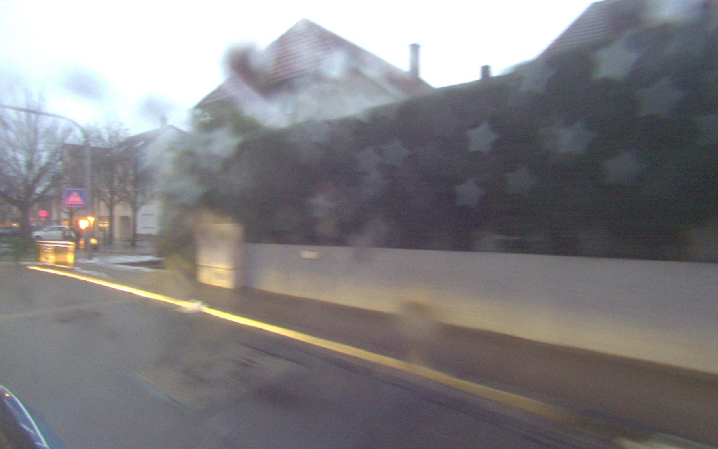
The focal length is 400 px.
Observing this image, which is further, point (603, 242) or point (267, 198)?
point (267, 198)

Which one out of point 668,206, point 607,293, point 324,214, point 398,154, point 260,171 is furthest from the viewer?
point 260,171

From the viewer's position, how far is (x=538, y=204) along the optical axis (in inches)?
181

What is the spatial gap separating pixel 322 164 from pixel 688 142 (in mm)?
4755

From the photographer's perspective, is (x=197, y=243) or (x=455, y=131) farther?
(x=197, y=243)

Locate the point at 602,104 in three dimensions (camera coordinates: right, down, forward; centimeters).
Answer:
(237, -114, 396)

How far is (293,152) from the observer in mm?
7249

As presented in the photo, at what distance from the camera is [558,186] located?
4.40m

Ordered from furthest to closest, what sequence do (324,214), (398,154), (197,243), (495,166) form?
(197,243) > (324,214) > (398,154) > (495,166)

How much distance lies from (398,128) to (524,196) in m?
1.95

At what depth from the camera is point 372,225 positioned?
6331 millimetres

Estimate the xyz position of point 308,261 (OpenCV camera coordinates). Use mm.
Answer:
(-932, 653, 7357)

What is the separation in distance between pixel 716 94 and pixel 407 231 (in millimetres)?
3537

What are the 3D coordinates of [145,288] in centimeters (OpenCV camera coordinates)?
(-519, 151, 971)

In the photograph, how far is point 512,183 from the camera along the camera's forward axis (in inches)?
188

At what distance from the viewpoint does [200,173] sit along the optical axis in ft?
32.9

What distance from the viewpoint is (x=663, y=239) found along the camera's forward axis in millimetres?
3837

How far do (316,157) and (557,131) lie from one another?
12.7ft

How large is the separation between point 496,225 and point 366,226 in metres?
2.12

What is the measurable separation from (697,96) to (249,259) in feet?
25.1

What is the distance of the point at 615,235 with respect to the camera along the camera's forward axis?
162 inches

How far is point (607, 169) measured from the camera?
4030 mm
